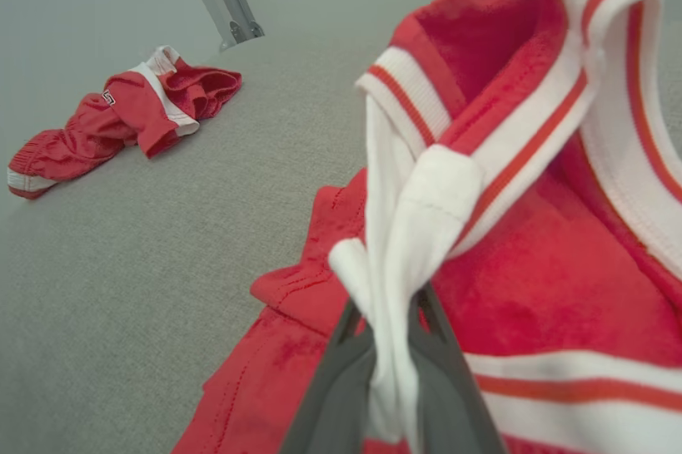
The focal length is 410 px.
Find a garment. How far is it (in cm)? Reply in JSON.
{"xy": [153, 103], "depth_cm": 35.1}
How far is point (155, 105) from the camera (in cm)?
35.0
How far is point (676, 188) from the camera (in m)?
0.134
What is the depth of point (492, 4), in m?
0.112
